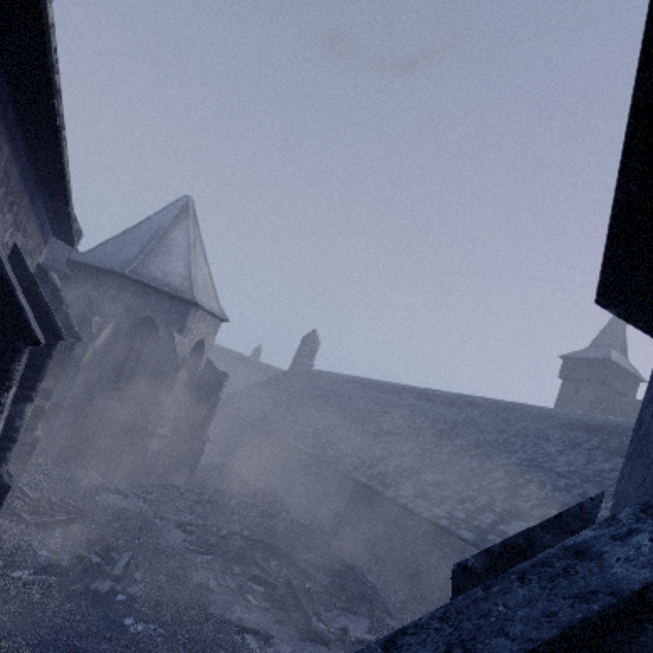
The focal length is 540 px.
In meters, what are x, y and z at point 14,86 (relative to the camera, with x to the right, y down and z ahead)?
(-2.83, -2.14, 5.34)

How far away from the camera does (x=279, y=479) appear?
32.2 metres

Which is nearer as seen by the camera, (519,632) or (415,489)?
(519,632)

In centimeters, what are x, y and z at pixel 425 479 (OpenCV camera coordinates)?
(423, 658, 2201)

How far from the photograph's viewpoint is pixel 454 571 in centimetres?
511

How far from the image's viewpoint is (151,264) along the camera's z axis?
22175mm

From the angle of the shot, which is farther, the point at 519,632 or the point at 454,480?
the point at 454,480

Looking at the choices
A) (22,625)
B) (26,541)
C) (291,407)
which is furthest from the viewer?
(291,407)

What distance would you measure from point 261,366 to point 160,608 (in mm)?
57693

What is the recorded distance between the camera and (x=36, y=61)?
4.58 m

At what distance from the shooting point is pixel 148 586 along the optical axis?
11508mm

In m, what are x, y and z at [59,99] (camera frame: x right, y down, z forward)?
(-2.40, -2.01, 5.27)

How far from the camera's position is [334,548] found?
18975mm

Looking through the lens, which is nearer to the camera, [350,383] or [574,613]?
[574,613]

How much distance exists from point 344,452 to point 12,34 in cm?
2559

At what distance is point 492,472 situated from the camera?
20.6 m

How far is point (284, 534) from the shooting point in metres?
18.6

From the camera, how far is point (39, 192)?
9.24m

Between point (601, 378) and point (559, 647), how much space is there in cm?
3865

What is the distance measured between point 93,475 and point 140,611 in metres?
10.7

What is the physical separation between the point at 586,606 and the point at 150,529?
1562 cm

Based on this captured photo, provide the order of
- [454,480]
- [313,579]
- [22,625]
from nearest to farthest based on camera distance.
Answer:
[22,625]
[313,579]
[454,480]

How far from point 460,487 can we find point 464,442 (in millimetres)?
4173
